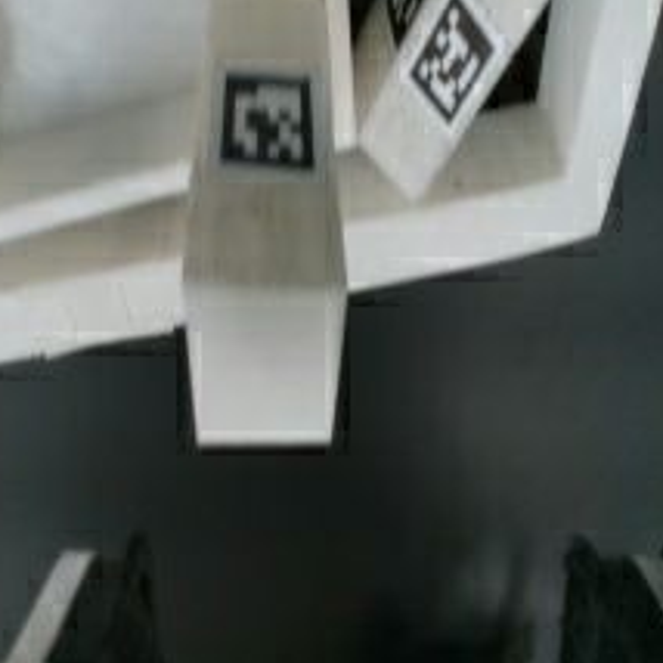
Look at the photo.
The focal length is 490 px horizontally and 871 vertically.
How far is the surface at (131, 308) from me, looking through this camera? Reply in plain English.
It's about 7.3 inches away.

Say the depth of the surface at (587, 308). Reply in plain English.
I'd estimate 10.1 inches.

Identify the one closer to the camera: the surface at (367, 63) or the surface at (190, 497). Reply in plain English.
Closer: the surface at (367, 63)

How far would I have to move to get from the surface at (323, 410) to the surface at (587, 308) in a straight line? Reply in plain English.
Somewhere around 8.0 inches.

9 inches: is the surface at (323, 410) farther than that from the camera? (Y/N)
N

